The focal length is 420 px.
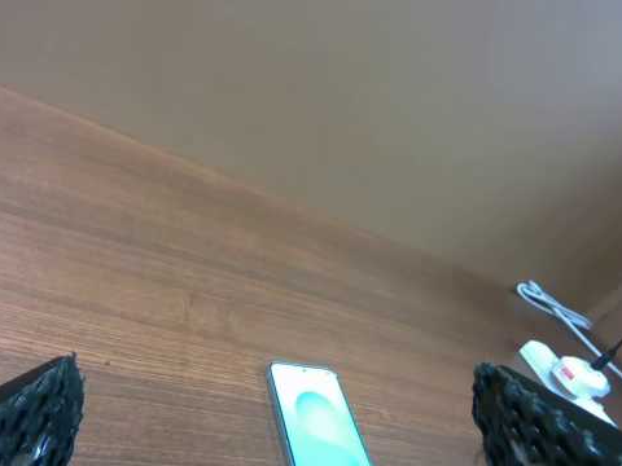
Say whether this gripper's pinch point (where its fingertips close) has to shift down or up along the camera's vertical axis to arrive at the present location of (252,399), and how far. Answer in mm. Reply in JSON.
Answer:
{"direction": "down", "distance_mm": 92}

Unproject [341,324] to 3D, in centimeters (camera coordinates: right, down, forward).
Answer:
(3.2, 10.0, 46.1)

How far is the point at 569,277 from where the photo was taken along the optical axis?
0.925 metres

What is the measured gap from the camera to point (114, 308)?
12.32 inches

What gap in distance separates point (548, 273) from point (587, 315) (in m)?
0.203

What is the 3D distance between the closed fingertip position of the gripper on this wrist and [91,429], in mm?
202

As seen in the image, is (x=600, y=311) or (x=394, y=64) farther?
(x=600, y=311)

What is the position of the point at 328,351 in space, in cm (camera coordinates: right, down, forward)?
(1.6, 11.6, 41.1)

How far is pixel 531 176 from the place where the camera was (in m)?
0.748

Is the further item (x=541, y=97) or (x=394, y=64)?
(x=541, y=97)

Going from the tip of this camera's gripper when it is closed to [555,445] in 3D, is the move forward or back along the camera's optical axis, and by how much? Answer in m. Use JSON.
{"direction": "back", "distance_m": 0.020}

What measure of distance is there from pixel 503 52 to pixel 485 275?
435mm

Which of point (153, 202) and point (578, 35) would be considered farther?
point (578, 35)

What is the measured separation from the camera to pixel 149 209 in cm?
44.5

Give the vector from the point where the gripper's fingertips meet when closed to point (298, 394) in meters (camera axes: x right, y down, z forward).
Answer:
(-0.004, 0.095, 0.239)

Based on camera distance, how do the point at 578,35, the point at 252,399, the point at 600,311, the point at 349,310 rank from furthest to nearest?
the point at 600,311
the point at 578,35
the point at 349,310
the point at 252,399

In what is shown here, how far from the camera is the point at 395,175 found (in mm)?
685

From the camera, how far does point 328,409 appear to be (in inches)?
13.30

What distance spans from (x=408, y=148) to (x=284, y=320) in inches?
14.72

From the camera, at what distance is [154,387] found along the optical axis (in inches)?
10.99

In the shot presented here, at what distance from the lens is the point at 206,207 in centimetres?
51.2

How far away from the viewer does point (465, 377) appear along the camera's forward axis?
0.510 meters

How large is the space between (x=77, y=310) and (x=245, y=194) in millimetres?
334

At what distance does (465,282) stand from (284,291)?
459 mm

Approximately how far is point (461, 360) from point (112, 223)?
0.443 meters

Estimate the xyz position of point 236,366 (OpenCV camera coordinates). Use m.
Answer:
(-0.060, 0.107, 0.333)

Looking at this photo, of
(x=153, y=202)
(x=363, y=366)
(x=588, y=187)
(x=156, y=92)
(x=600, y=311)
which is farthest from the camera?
(x=600, y=311)
